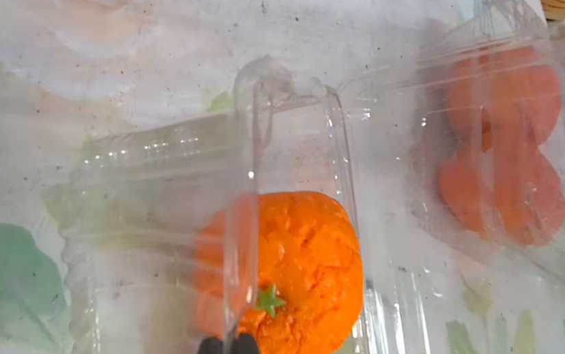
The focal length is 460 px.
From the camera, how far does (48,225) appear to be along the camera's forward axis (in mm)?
165

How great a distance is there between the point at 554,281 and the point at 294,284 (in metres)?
0.347

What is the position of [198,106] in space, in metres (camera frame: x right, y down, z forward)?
(-0.041, -0.032, 0.214)

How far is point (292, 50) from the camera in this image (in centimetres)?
26.2

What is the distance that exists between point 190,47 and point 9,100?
0.086 metres

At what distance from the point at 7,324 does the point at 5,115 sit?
0.068 m

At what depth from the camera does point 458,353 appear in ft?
1.077

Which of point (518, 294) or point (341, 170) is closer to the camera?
point (341, 170)

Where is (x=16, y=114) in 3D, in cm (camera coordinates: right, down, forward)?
(-10.0, -2.2, 16.0)

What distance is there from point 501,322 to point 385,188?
0.480 ft

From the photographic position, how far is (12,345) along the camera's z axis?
0.155 meters

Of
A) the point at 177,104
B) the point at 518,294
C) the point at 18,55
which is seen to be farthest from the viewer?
the point at 518,294

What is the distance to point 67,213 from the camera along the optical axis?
0.558 feet

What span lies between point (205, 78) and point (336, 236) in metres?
0.094

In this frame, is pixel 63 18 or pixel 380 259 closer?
pixel 63 18

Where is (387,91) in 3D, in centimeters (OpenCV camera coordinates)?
(6.9, -5.6, 31.8)

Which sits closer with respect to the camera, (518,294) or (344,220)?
(344,220)

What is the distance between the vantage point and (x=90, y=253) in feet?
0.572

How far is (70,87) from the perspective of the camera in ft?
0.573

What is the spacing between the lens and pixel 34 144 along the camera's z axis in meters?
0.164

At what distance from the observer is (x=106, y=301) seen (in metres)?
0.176

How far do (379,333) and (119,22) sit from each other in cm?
20.9

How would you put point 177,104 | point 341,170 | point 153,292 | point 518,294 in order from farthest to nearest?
point 518,294
point 341,170
point 177,104
point 153,292
